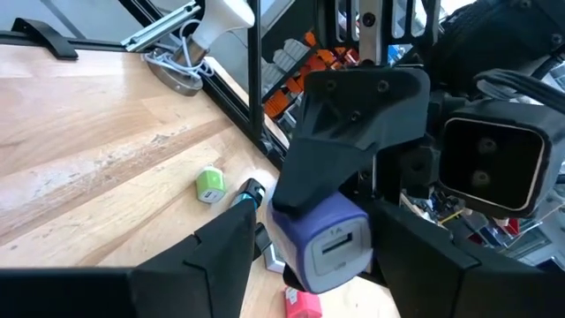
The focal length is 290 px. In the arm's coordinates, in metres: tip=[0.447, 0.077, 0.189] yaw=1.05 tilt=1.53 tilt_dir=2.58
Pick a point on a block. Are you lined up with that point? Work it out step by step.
Block: at (326, 238)
Spot straight below the gripper: (311, 209)
Gap right in the image: about 0.003 m
Gap up in the image: about -0.017 m
Image right, in the arm's axes = (cos(yaw), sin(yaw)) = (cos(1.05), sin(1.05)) = (0.498, 0.867)
Image up, in the arm's axes = (-sin(yaw), cos(yaw)) = (-0.867, 0.498)
Move = gap right * image right + gap up * image up = 0.003 * (0.498, 0.867) + (-0.017) * (-0.867, 0.498) = (0.016, -0.006) m
Target = tip + move = (0.447, 0.077) + (0.016, -0.006) = (0.463, 0.071) m
Length of the move = sqrt(0.016^2 + (-0.006)^2) = 0.017 m
Lined up (within 0.02 m)? 0.017 < 0.02, so yes
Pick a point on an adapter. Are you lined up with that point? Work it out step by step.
Adapter: at (210, 184)
Spot straight below the gripper: (311, 209)
Gap right in the image: about 0.001 m
Gap up in the image: about 0.211 m
Image right, in the arm's axes = (cos(yaw), sin(yaw)) = (cos(1.05), sin(1.05)) = (0.498, 0.867)
Image up, in the arm's axes = (-sin(yaw), cos(yaw)) = (-0.867, 0.498)
Move = gap right * image right + gap up * image up = 0.001 * (0.498, 0.867) + 0.211 * (-0.867, 0.498) = (-0.182, 0.106) m
Target = tip + move = (0.447, 0.077) + (-0.182, 0.106) = (0.265, 0.183) m
Length of the move = sqrt((-0.182)^2 + 0.106^2) = 0.211 m
Lined up (within 0.02 m)? 0.211 >= 0.02, so no
